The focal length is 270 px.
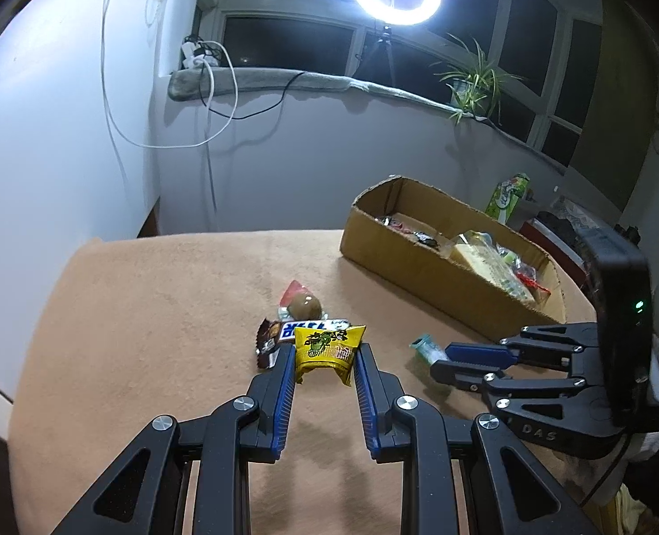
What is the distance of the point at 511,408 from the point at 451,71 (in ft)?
3.07

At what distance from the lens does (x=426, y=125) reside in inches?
25.97

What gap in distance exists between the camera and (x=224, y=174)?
627 mm

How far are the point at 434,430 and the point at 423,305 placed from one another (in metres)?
0.22

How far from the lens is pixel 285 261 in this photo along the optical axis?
0.28 metres

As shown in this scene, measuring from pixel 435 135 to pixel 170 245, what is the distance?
2.410ft

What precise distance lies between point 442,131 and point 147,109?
77.0 cm

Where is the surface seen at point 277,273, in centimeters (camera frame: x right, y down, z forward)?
(-5.1, 0.5, 26.1)

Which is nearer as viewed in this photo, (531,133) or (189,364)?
(189,364)

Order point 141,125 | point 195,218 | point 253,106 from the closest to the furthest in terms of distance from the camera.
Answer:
point 141,125 → point 253,106 → point 195,218

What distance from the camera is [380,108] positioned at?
0.60 m

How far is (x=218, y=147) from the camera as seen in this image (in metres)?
0.58

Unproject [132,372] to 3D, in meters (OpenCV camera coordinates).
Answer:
(-0.146, 0.076, 0.151)

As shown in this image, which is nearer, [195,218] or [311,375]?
[311,375]

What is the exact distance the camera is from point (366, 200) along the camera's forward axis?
0.30 metres

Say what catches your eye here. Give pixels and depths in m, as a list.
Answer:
- tan cloth [154, 319]: 0.191 m
- potted plant [474, 82]: 0.559 m
- yellow snack packet [326, 353]: 0.106 m
- green carton [507, 195]: 0.814 m

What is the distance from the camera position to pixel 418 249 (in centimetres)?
23.3

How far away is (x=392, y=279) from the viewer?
277mm
